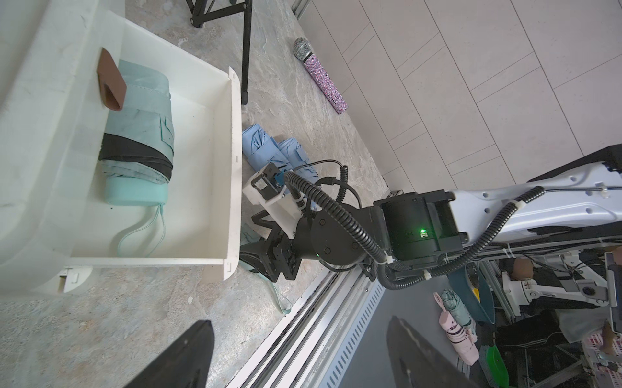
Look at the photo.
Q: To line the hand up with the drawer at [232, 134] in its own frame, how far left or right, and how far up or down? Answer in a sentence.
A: The alignment correction needed for the drawer at [232, 134] in the gripper's frame is 90 mm left and 36 mm up.
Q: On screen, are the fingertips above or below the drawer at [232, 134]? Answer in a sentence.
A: The fingertips appear below the drawer at [232, 134] in the camera image.
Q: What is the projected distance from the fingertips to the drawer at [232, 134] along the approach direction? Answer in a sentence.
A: Along the tool axis, the drawer at [232, 134] sits beyond the tool tip by 226 mm.
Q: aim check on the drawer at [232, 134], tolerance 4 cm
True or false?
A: false
